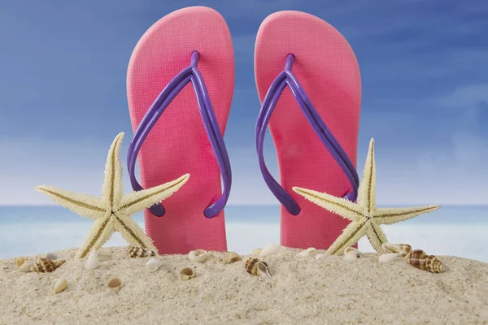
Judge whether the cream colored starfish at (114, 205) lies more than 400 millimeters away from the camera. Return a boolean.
true

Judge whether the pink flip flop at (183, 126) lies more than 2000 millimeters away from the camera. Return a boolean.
false

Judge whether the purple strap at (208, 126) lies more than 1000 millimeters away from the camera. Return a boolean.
false

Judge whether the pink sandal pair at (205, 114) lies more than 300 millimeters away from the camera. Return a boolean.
true

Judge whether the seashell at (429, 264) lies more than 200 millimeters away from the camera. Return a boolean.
true

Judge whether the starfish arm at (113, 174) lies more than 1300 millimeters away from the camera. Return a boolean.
false

